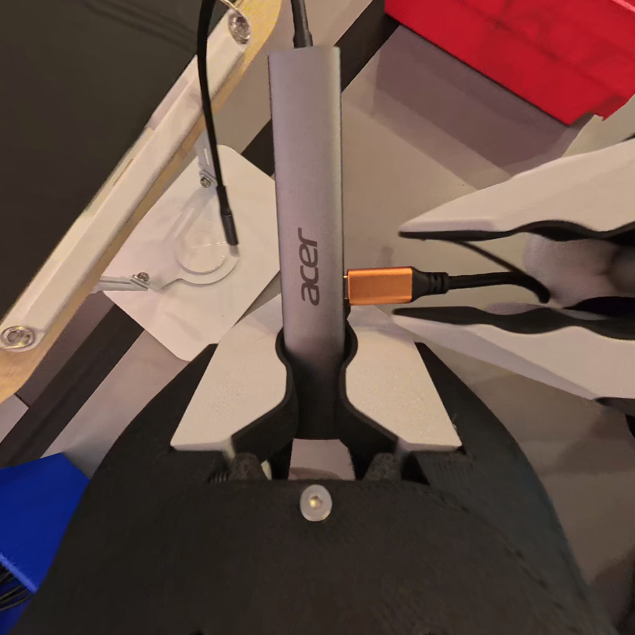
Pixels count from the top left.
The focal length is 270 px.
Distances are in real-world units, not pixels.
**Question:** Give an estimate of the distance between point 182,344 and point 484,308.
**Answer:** As the crow flies, point 182,344 to point 484,308 is 34.0 cm.

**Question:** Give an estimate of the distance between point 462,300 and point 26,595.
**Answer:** As the crow flies, point 462,300 to point 26,595 is 54.9 cm.

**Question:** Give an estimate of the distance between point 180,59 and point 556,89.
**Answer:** As the crow flies, point 180,59 to point 556,89 is 37.6 cm.

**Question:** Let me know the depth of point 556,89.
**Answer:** The z-distance from the camera to point 556,89 is 28.6 cm.

